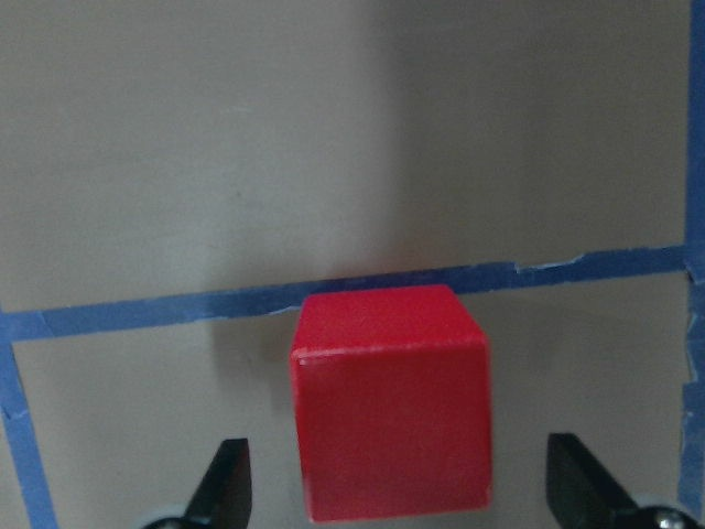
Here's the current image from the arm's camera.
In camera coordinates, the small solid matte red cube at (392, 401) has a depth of 12.5 cm.
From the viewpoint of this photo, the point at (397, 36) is 15.4 cm away.
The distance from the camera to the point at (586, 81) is 15.8 cm.
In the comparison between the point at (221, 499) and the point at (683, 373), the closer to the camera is the point at (221, 499).
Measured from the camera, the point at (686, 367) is 18.1 cm away.
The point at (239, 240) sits 16.6 cm from the camera.
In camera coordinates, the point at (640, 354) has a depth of 17.9 cm.
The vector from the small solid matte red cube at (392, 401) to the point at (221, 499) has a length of 4.6 cm.
